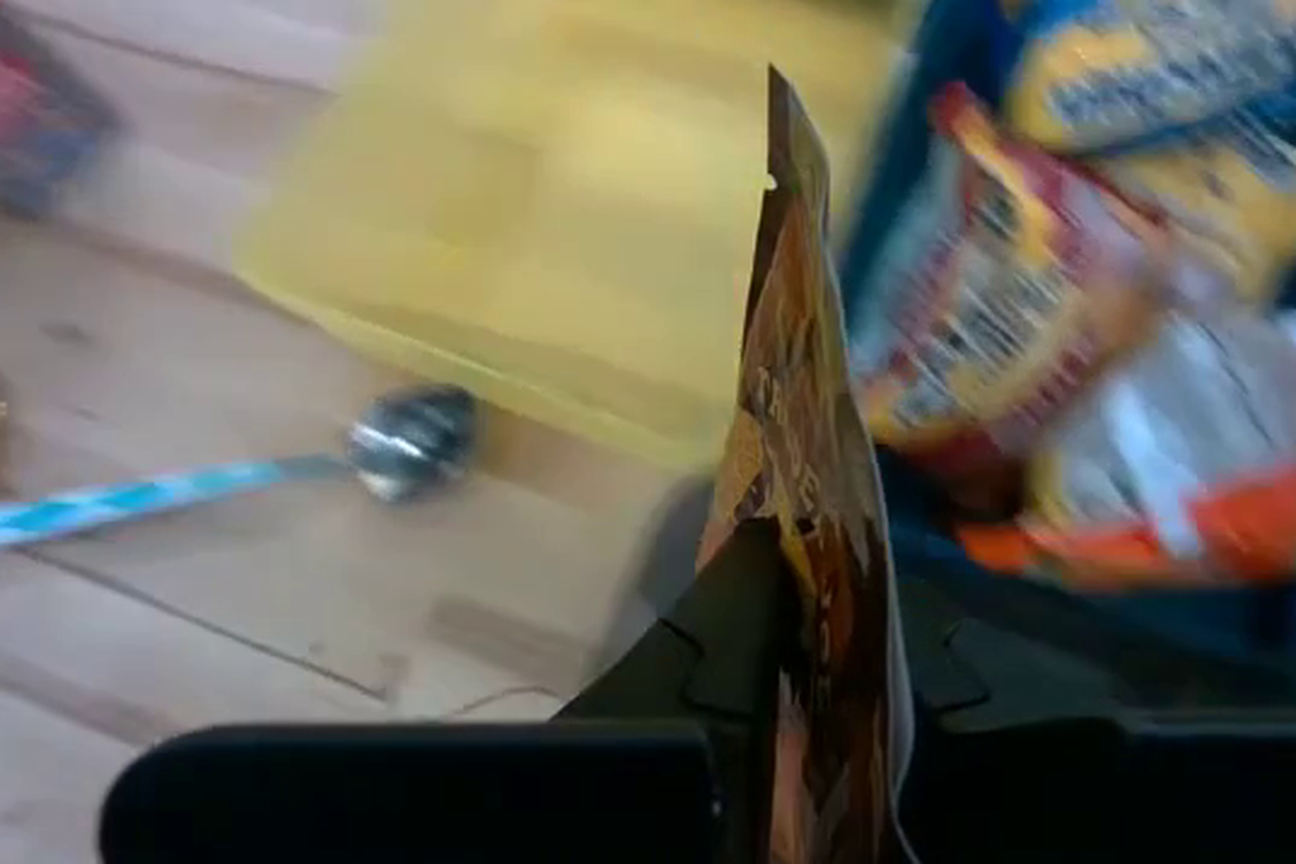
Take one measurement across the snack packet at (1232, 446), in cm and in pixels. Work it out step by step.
Physical size ≈ 6.7 cm
Opposite edges: (1225, 312), (1240, 579)
Size in pixels = sqrt((1240 - 1225)^2 + (579 - 312)^2) = 267 px
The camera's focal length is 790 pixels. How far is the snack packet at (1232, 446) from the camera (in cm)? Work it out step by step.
Depth = focal length * physical size / size in pixels = 790 * 6.7 / 267 = 19.8 cm
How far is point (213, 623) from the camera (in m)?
0.287
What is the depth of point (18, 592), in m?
0.292
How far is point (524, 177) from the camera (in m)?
0.344
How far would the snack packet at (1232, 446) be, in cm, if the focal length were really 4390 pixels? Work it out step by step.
Depth = focal length * physical size / size in pixels = 4390 * 6.7 / 267 = 110.2 cm
